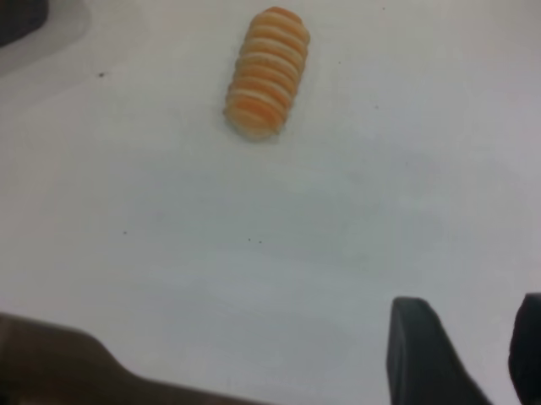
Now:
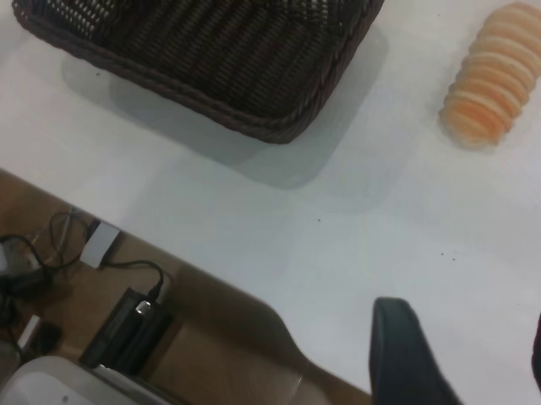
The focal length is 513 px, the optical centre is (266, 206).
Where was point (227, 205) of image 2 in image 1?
[19, 234]
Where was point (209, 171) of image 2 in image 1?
out of view
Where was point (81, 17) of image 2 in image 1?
out of view
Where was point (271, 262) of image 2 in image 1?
[79, 285]
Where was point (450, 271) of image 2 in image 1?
[257, 254]
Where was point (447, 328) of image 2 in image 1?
[264, 308]
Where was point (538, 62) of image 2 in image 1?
[299, 57]
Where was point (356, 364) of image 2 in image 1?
[183, 365]
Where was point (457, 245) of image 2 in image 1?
[260, 230]
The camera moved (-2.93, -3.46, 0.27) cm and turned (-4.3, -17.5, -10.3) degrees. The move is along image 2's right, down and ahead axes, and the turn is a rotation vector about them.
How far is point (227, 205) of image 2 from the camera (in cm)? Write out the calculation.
In image 1: (19, 234)
Lens distortion: small
Corrected for the turn = (19, 234) rotated by (4.3, 17.5, 10.3) degrees = (193, 167)
Disparity in y = 167 - 205 = -38 px
Pixels from centre = 167 - 206 = -39 px
Depth = (focal length * move down - pixels from centre * move ahead) / disparity = (513 * (-3.46) - (-39) * 0.27) / (-38) = (-1774.98 - (-10.53)) / (-38) = -1764.45 / (-38) = 46.4 cm
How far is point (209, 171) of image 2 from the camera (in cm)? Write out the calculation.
In image 1: out of view, so can't triangulate
Depth by eye ~ 48.7 cm
